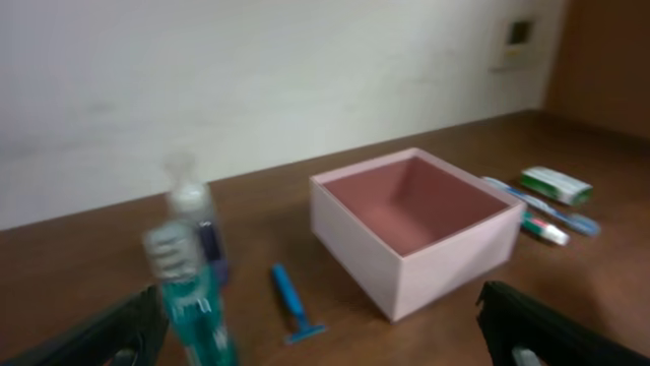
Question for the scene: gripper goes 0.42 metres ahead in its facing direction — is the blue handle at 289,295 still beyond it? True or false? false
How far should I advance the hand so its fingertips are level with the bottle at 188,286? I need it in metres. around 0.104 metres
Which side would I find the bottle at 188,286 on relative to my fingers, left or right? left
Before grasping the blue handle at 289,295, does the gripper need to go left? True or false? true
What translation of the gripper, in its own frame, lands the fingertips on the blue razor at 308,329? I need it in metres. 0.019 metres to the left, 0.222 metres down, 0.175 metres forward
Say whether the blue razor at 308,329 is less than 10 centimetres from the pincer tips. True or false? false
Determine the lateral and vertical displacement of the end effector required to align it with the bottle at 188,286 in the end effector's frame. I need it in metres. 0.096 metres to the left, 0.094 metres down
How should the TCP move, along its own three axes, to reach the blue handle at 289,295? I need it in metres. 0.040 metres to the left, 0.205 metres down, 0.207 metres forward
